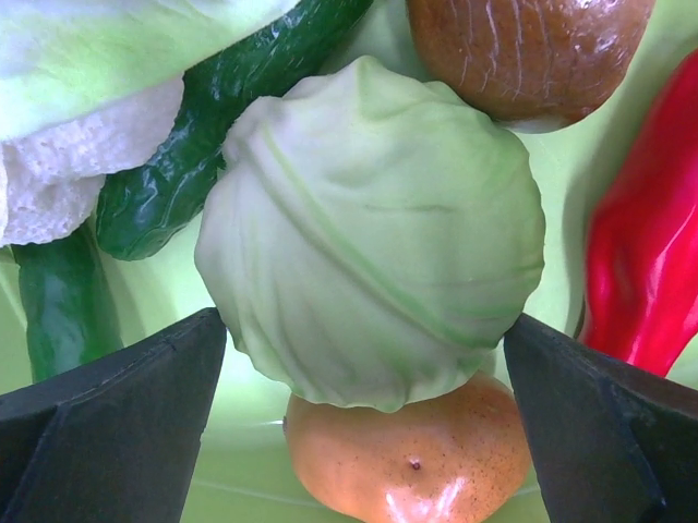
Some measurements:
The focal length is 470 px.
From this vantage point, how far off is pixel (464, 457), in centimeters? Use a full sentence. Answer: In camera coordinates, pixel (464, 457) has a depth of 15.1 centimeters.
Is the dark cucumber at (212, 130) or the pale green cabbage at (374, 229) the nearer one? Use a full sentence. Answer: Of the dark cucumber at (212, 130) and the pale green cabbage at (374, 229), nearest the camera position is the pale green cabbage.
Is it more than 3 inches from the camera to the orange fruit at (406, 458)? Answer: Yes.
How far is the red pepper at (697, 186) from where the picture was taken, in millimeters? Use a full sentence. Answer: The camera is separated from the red pepper at (697, 186) by 138 millimeters.
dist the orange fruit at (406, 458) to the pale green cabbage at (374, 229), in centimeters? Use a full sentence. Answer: The straight-line distance between the orange fruit at (406, 458) and the pale green cabbage at (374, 229) is 8.5 centimeters.
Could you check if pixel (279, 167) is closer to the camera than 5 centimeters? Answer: No.
